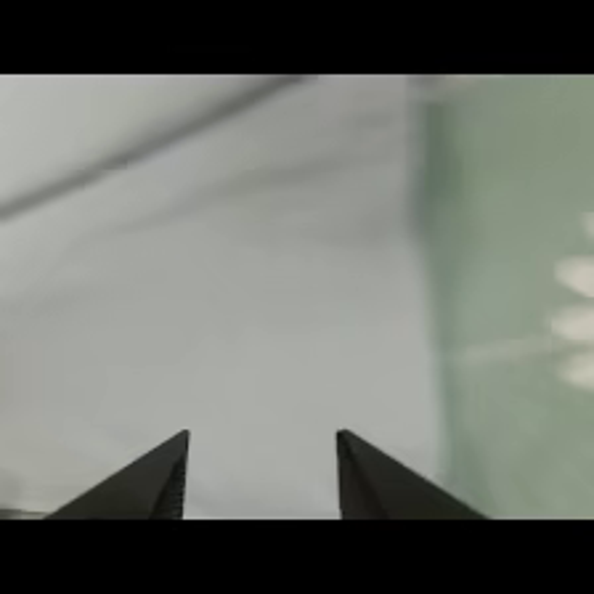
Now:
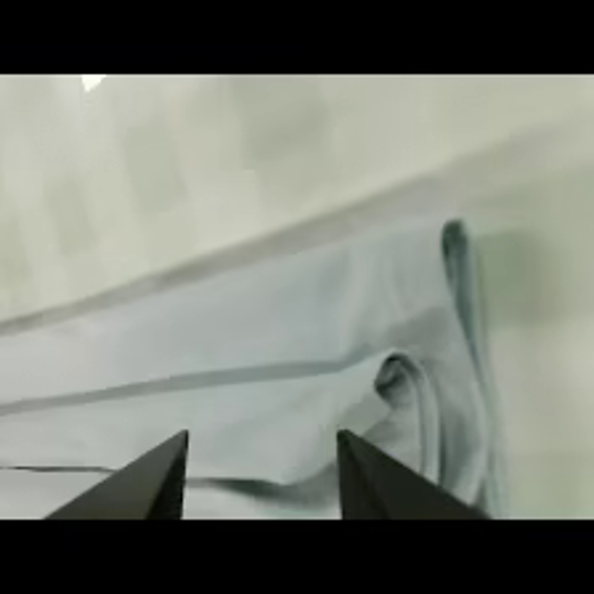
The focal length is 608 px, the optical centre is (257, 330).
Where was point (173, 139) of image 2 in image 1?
out of view
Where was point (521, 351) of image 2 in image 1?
out of view
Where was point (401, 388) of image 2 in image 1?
out of view
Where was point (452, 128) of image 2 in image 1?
out of view
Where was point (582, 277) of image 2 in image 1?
out of view
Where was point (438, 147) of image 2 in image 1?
out of view
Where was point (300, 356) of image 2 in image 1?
out of view
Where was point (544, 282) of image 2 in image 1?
out of view
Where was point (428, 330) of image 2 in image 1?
out of view
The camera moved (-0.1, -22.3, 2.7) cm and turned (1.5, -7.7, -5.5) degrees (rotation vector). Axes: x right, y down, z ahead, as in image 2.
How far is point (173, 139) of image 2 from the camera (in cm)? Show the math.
Match in image 1: out of view, so can't triangulate
Estimated depth ≈ 26.6 cm
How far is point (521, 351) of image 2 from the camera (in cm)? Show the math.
Match in image 1: out of view, so can't triangulate
Estimated depth ≈ 18.9 cm
